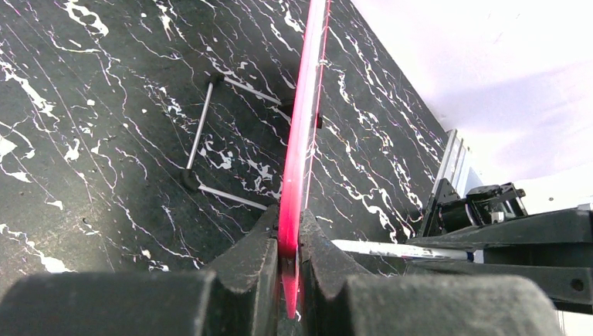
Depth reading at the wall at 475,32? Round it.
0.68 meters.

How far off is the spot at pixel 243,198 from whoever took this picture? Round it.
0.38 meters.

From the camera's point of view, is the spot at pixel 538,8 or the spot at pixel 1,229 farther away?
The spot at pixel 538,8.

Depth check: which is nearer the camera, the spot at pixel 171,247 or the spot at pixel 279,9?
The spot at pixel 171,247.

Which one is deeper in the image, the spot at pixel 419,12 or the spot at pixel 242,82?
The spot at pixel 419,12.

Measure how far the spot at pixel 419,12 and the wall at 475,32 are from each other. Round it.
0.12 meters.

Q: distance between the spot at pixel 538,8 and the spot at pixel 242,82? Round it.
0.57 meters.

